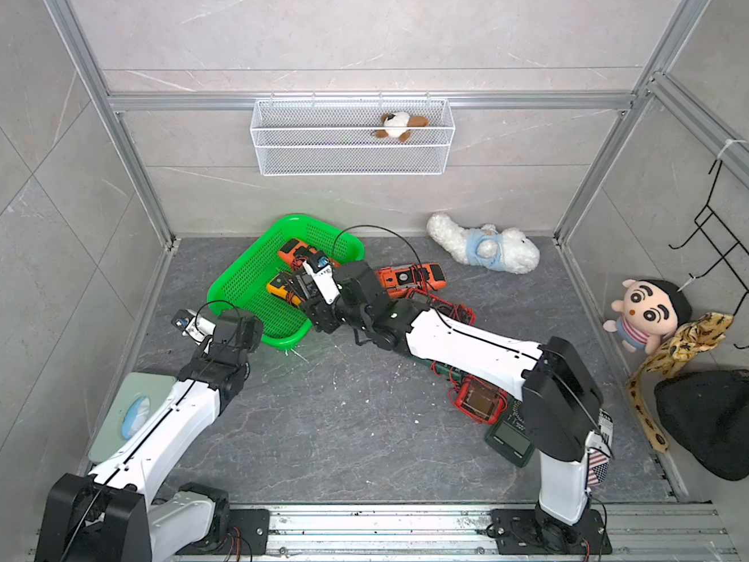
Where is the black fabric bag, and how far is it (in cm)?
(697, 405), 69.3 cm
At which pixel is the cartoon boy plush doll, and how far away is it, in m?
(648, 309), 0.828 m
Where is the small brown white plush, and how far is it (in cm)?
(395, 124), 88.3 cm
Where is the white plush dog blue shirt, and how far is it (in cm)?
(488, 247), 103.2 cm
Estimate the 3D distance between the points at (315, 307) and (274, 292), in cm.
34.1
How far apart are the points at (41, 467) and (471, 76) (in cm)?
116.3
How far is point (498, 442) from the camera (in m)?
0.830
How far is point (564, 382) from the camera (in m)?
0.536
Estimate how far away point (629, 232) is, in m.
1.005
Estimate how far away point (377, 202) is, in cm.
117.9
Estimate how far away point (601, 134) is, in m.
1.012
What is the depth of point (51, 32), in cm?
79.6
